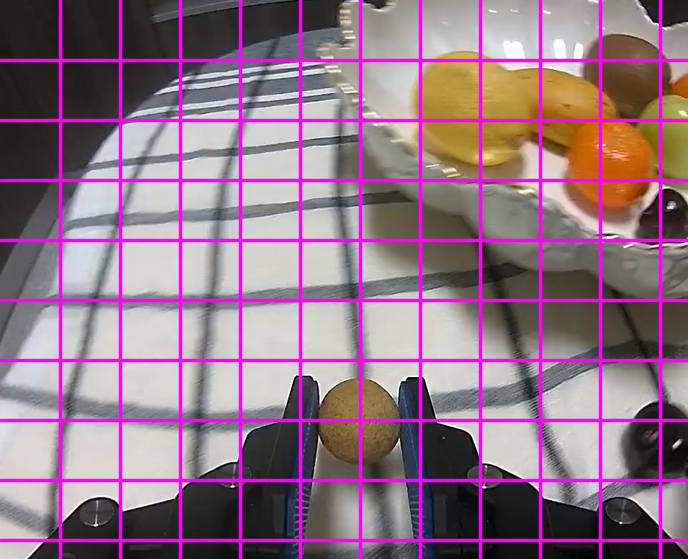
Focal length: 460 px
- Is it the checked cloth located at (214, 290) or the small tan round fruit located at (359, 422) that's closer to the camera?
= small tan round fruit
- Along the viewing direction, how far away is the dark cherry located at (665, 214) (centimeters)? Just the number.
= 17.1
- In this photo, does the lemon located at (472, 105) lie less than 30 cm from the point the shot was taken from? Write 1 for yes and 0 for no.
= 1
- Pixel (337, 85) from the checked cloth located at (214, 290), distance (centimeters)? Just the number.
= 10.6
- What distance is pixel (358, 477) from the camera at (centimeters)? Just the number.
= 14.4
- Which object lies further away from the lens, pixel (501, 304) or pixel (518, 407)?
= pixel (501, 304)
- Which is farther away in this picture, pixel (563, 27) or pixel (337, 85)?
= pixel (563, 27)
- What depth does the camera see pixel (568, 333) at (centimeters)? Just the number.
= 17.1
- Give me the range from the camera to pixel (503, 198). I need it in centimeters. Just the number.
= 12.8
